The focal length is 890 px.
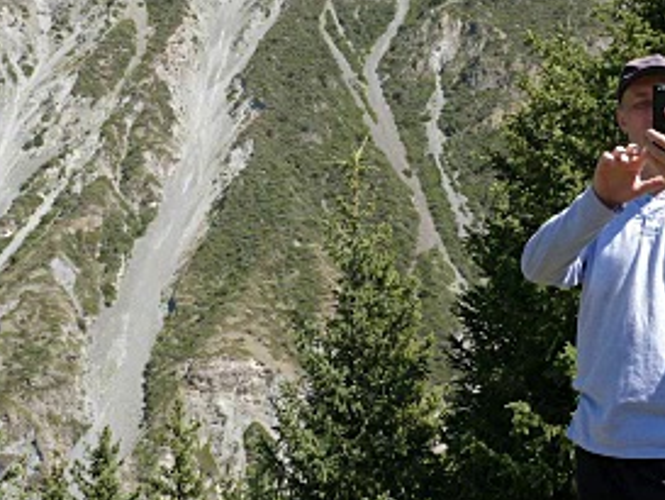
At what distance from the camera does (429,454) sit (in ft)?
49.4

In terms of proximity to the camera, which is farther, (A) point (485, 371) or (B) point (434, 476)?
(B) point (434, 476)

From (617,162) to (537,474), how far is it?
7953mm

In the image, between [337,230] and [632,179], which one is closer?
[632,179]

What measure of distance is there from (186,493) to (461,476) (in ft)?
55.4

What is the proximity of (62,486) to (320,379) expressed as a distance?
1229 cm

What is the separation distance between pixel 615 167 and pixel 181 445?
23580 mm

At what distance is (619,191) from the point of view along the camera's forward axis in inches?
110

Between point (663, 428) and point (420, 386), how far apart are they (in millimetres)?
13400

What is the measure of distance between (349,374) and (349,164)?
382 centimetres

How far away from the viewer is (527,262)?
3226mm

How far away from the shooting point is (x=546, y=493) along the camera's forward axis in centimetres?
1051

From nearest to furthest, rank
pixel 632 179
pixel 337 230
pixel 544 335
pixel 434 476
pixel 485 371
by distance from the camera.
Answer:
pixel 632 179 < pixel 544 335 < pixel 485 371 < pixel 434 476 < pixel 337 230

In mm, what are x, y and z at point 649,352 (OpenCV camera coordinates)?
(990, 320, 2721)

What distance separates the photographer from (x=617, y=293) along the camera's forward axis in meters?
2.87

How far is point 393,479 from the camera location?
15046mm

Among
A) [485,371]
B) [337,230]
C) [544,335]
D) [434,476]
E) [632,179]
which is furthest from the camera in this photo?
[337,230]

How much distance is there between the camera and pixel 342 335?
16.5 meters

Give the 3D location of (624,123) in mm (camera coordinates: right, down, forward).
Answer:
(1032, -445, 3033)

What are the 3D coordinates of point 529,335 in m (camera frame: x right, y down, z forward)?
(2.41, 1.03, 10.72)

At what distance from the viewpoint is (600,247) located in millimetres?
3064

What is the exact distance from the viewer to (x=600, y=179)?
2785mm

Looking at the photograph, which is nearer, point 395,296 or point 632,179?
point 632,179
